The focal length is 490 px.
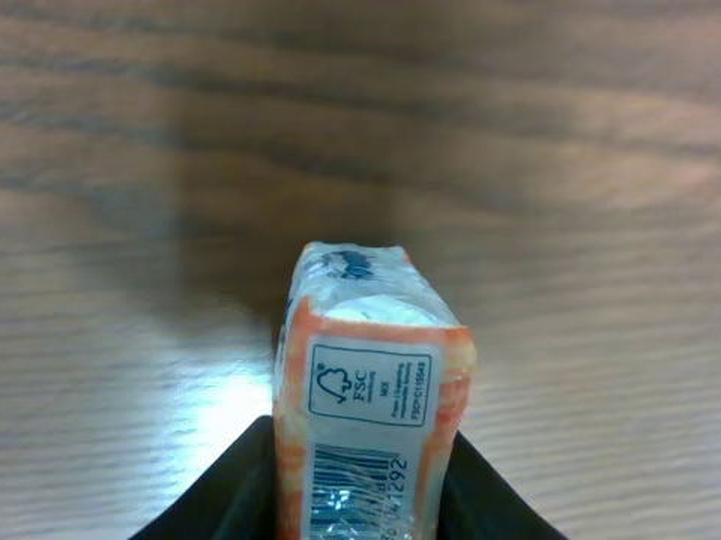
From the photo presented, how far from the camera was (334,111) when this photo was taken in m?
0.116

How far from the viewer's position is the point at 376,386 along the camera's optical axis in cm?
6.7

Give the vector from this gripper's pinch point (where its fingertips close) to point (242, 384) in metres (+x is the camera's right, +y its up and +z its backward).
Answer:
(-0.027, 0.004, -0.029)

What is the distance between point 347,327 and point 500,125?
0.081m

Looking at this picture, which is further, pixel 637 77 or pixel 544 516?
pixel 544 516

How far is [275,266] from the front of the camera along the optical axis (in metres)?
0.120

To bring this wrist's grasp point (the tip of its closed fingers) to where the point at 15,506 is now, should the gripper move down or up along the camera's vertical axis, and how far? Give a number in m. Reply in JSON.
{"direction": "down", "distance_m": 0.027}

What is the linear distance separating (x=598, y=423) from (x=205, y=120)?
137mm

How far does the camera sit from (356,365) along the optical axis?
0.218 feet

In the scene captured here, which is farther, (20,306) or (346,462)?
(20,306)

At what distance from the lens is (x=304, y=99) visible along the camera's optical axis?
0.114m

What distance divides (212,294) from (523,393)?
0.294 ft

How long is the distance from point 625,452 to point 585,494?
18mm

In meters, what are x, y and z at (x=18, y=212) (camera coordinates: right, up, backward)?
(-0.078, 0.013, -0.108)

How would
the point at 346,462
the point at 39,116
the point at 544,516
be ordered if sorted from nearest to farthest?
the point at 346,462
the point at 39,116
the point at 544,516

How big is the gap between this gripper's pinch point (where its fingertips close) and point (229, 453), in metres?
0.026

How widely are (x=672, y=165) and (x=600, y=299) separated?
0.133 ft

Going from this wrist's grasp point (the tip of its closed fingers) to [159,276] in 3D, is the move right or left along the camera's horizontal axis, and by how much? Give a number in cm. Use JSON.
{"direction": "left", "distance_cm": 4.5}

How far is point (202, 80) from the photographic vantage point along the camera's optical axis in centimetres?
11.0

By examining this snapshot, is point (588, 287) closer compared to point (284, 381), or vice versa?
point (284, 381)

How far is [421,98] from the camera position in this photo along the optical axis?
119 mm

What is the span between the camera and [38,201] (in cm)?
10.9

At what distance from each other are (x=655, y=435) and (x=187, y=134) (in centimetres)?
15.8

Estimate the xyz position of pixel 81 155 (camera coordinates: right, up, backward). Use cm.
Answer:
(-6.3, 2.6, -10.8)

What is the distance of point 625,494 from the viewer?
15.1 cm

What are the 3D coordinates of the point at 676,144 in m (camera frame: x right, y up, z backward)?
(0.085, 0.034, -0.133)

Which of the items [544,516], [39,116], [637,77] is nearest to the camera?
[39,116]
